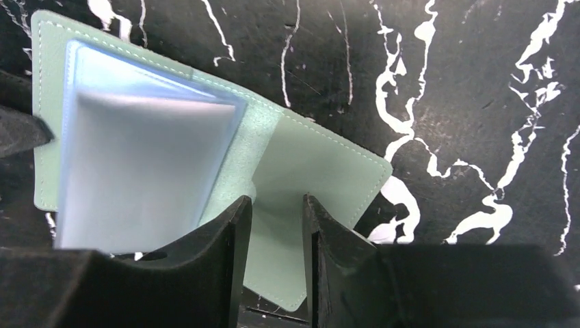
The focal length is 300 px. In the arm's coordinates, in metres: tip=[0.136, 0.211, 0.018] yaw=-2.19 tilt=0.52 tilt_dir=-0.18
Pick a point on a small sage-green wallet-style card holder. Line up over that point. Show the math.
Small sage-green wallet-style card holder: pixel (291, 160)
Where the gripper would land: (277, 197)
Gap right in the image ≈ 0.007 m
Gap up in the image ≈ 0.021 m
Image right, in the arm's axes = (cos(yaw), sin(yaw)) = (cos(-2.19), sin(-2.19)) = (-0.580, -0.814)
Image up, in the arm's axes = (-sin(yaw), cos(yaw)) = (0.814, -0.580)
Move = gap right × image right + gap up × image up = 0.007 × (-0.580, -0.814) + 0.021 × (0.814, -0.580) = (0.013, -0.018) m
Target = tip + move = (0.136, 0.211) + (0.013, -0.018) = (0.149, 0.193) m
Length of the move = √(0.013² + (-0.018)²) = 0.022 m
Lined up before the move (within 0.02 m)? 0.022 ≥ 0.02, so no
